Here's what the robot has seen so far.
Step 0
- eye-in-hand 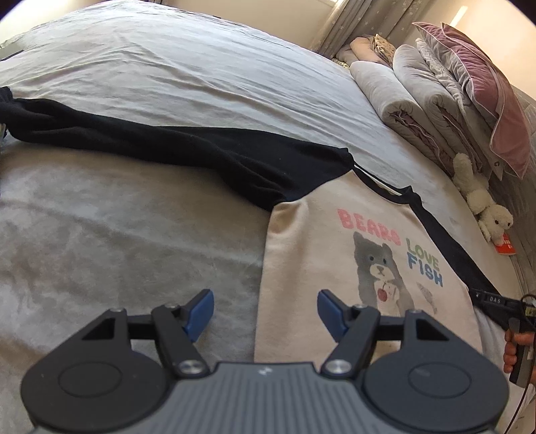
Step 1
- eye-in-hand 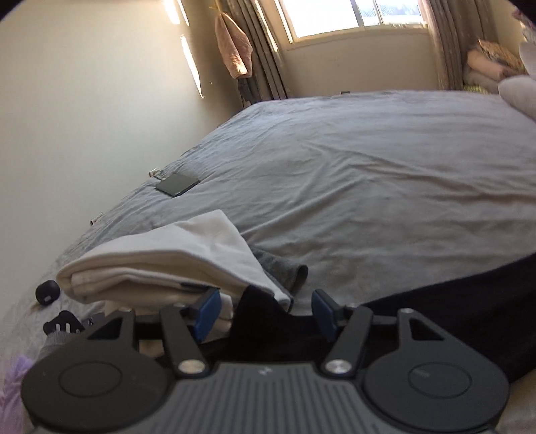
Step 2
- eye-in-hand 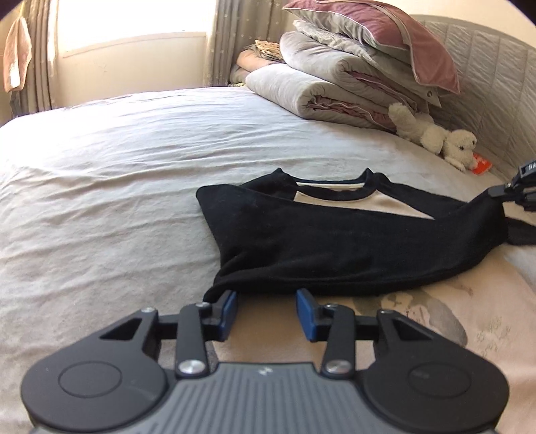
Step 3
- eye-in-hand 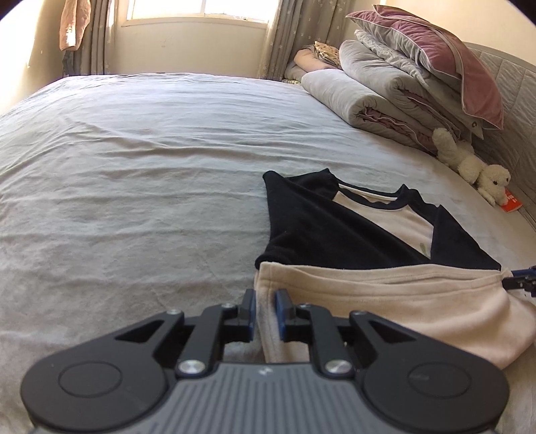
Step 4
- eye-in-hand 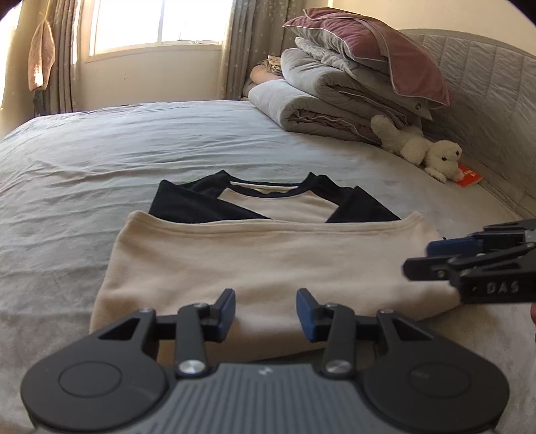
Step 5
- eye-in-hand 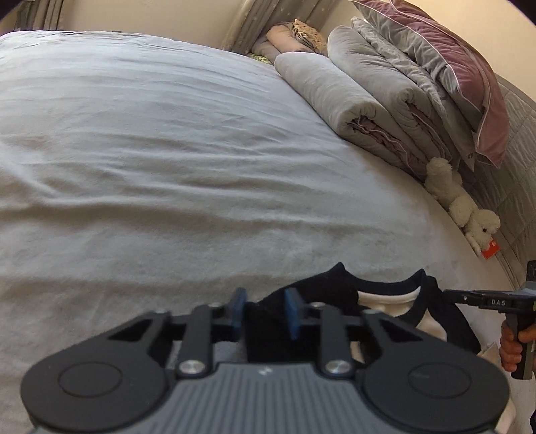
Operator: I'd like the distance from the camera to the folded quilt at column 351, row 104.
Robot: 49.1 centimetres
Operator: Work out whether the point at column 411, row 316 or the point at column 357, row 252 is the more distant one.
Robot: the point at column 357, row 252
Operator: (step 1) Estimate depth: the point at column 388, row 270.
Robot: 22.0 centimetres
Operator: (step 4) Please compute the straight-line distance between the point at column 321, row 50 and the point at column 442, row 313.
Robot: 98.1 centimetres
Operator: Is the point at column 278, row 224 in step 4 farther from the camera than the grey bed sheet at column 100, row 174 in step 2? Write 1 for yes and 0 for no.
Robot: 0
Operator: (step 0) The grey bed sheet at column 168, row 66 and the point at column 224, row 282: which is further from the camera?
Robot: the grey bed sheet at column 168, row 66
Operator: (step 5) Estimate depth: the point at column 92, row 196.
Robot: 15.8 centimetres
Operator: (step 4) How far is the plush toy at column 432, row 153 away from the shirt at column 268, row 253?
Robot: 65.8 centimetres
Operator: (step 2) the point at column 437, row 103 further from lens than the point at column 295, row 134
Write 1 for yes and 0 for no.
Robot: 1
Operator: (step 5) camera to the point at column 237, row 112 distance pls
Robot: 38.3 centimetres
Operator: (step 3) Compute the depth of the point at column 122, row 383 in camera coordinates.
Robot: 4.8 centimetres
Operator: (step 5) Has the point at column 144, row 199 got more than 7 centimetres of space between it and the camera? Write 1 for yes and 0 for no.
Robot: 1
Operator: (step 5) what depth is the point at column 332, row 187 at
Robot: 33.4 centimetres
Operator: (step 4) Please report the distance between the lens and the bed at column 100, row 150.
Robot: 48.2 centimetres
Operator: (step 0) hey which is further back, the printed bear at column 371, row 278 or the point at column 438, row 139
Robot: the point at column 438, row 139
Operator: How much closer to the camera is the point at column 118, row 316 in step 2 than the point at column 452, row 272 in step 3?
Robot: 4.4 centimetres
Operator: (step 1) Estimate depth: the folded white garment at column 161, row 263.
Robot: 15.3 centimetres
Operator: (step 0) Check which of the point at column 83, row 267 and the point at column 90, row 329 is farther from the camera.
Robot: the point at column 83, row 267
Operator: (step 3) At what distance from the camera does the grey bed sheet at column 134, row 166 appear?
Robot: 28.8 centimetres
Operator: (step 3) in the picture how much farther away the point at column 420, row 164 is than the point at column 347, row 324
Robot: 45.1 centimetres
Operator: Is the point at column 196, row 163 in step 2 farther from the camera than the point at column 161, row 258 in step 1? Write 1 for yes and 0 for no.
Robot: 1
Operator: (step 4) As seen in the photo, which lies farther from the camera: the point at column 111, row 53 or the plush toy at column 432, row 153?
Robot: the point at column 111, row 53
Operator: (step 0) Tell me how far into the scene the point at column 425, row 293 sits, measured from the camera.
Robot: 26.7 centimetres
